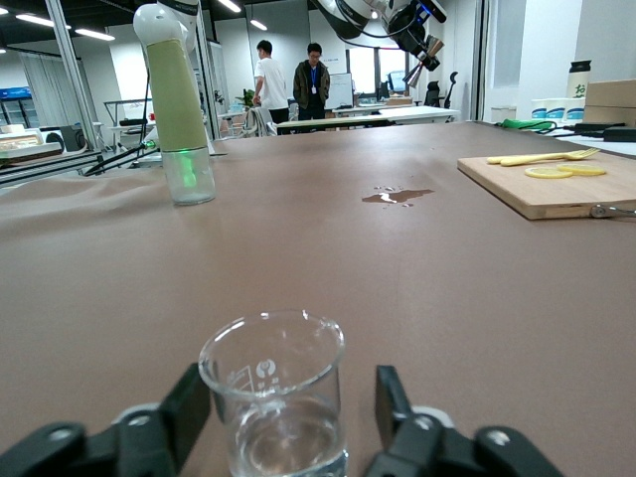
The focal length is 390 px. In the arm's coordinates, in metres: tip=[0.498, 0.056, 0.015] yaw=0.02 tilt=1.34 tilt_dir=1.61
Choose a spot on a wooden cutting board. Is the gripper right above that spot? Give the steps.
Wooden cutting board: at (535, 198)
Where the gripper would land: (301, 422)
Error right in the picture: about 0.252 m
Error up in the picture: about 0.274 m
Picture right, in the arm's axes = (cos(yaw), sin(yaw)) = (cos(0.02), sin(0.02)) = (1.000, 0.020)
Picture up, in the arm's axes = (-sin(yaw), cos(yaw)) = (-0.020, 1.000)
Move = error right * picture right + error up * picture up = 0.252 * (1.000, 0.020) + 0.274 * (-0.020, 1.000) = (0.247, 0.279) m
New position = tip + move = (0.498, 0.056) + (0.247, 0.279) = (0.745, 0.335) m
Length of the move = sqrt(0.247^2 + 0.279^2) = 0.373 m
Lined up (within 0.02 m)? 0.373 >= 0.02, so no
